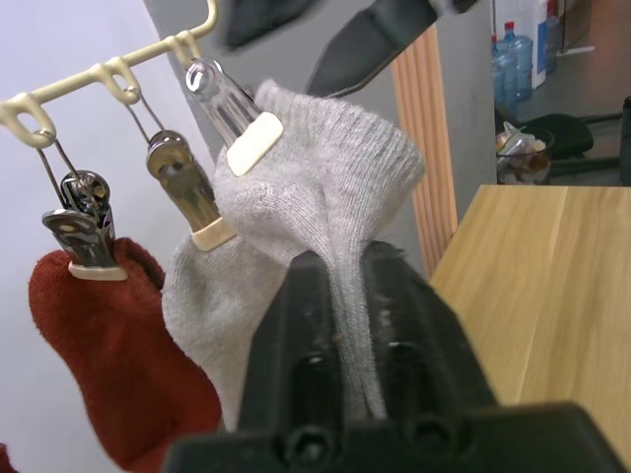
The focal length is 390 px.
depth at the light grey ribbed knit sock near (325, 196): 9.8 cm
pixel (399, 307) distance to camera: 7.0 cm
range delta pixel (588, 238) minus pixel (604, 346): 9.6 cm
pixel (266, 233) or pixel (515, 234) nearer camera: pixel (266, 233)
nearer to lens (pixel (310, 184) / pixel (253, 423)): pixel (253, 423)
Distance (the light grey ribbed knit sock near (325, 196), pixel (253, 423)): 5.5 cm
est. distance pixel (604, 346) to pixel (310, 184): 30.2 cm
